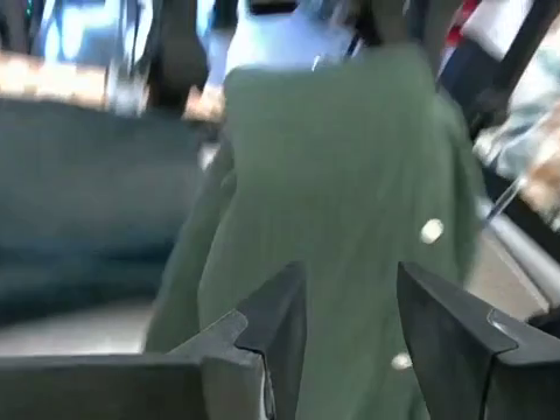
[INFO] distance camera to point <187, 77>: 21.1 inches
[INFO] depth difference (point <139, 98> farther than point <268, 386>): 20.3 inches
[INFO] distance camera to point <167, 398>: 1.5 inches
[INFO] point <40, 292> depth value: 13.2 inches
